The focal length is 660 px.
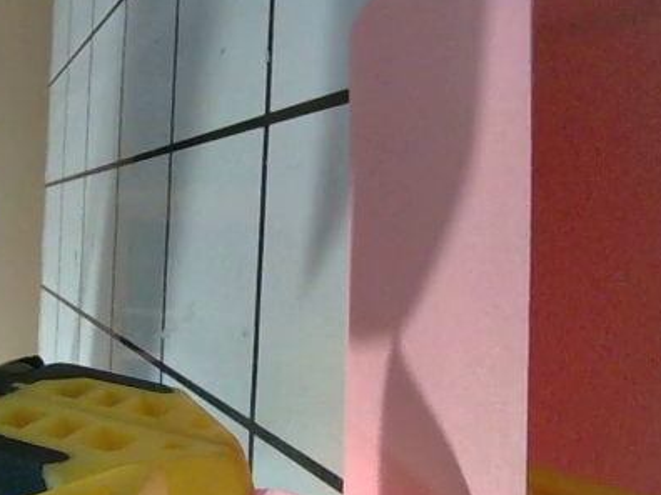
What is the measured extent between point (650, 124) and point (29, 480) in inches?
4.93

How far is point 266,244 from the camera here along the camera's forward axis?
210 millimetres

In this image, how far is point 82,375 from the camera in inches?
6.84

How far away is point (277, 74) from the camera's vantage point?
20.7 centimetres

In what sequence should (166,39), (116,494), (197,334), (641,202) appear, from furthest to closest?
(166,39), (197,334), (641,202), (116,494)

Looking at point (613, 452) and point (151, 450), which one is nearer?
point (613, 452)

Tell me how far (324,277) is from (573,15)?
9.2cm

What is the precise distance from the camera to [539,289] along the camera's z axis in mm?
116

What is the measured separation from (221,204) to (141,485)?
169 mm

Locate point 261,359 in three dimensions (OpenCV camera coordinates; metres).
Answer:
(-0.022, 0.036, 0.211)

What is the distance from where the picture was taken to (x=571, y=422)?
0.360ft

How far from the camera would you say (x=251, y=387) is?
216 millimetres

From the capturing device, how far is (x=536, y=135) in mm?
118

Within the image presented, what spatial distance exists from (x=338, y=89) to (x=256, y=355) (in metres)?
0.090

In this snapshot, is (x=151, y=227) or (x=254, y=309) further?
(x=151, y=227)

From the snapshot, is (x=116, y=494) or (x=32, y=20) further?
(x=32, y=20)

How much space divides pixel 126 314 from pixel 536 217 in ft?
0.938

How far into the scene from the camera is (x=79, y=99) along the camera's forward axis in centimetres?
49.8

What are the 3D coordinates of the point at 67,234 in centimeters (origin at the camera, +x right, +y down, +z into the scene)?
(-21.3, -1.1, 52.3)

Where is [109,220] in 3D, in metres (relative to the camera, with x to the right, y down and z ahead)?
(-0.137, -0.017, 0.401)

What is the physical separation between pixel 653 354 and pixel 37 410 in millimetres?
128

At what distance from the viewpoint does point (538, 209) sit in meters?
0.118

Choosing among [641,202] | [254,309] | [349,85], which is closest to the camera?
[641,202]
